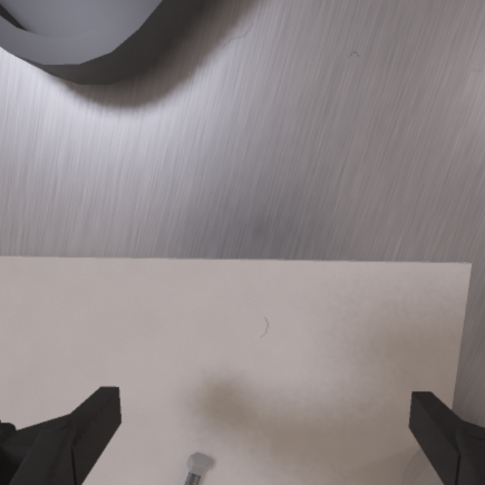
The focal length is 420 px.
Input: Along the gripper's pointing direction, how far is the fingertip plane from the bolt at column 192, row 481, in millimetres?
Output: Something like 59 millimetres.
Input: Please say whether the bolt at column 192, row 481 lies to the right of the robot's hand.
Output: No.
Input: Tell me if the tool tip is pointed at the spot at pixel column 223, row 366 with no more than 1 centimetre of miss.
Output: No.
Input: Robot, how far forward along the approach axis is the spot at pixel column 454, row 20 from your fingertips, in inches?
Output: Around 2.6 inches to go.
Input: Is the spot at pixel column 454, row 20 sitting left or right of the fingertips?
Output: Right, I think.
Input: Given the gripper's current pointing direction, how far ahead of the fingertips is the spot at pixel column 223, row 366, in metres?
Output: About 0.065 metres, forward only.
